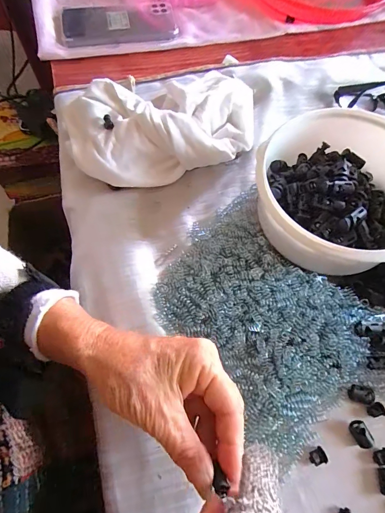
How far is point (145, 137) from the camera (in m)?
0.347
